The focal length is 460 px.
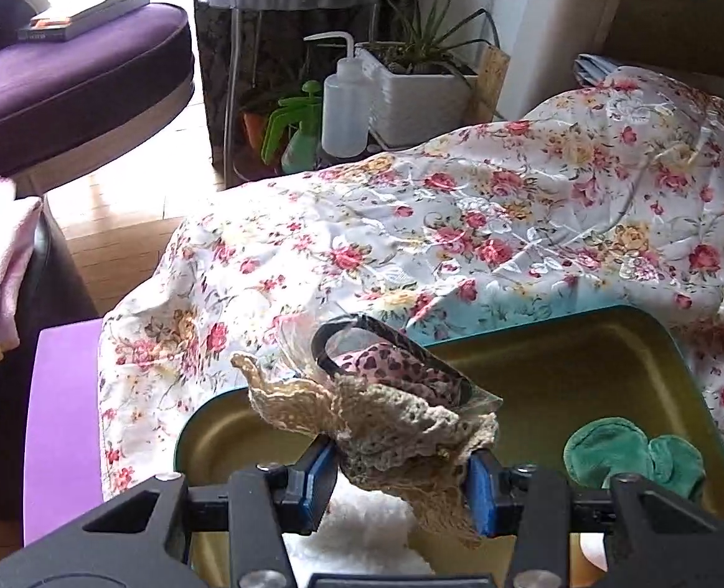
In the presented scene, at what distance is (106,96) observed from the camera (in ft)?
1.837

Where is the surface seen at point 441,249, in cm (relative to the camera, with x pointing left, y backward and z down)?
(-5.7, -32.7, -3.3)

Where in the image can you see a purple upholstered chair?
(44, 81)

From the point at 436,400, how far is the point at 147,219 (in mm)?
987

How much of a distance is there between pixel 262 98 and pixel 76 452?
72.9 cm

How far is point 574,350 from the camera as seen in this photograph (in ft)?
0.902

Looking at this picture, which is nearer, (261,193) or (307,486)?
(307,486)

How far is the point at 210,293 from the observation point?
1.040ft

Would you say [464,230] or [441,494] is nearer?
[441,494]

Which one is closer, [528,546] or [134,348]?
[528,546]

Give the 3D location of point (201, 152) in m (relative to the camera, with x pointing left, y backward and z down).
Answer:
(0.399, -1.063, -0.354)

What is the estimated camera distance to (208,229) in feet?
1.165

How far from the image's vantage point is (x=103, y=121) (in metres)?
0.582

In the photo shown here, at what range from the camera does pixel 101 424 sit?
11.46 inches

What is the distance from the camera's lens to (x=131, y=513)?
0.082m

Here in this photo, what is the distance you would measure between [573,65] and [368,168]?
9.66 inches

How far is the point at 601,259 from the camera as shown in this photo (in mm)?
319

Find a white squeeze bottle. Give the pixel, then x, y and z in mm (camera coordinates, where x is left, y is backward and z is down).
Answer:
(344,113), at (25, -563, -232)

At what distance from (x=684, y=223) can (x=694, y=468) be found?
19.5 cm
